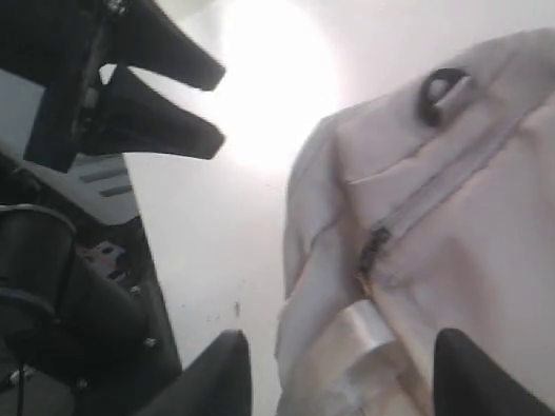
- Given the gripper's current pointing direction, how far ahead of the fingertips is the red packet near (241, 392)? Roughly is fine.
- Red packet not visible.
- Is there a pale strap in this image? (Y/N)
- Y.
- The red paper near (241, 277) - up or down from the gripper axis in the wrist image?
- Not in view.
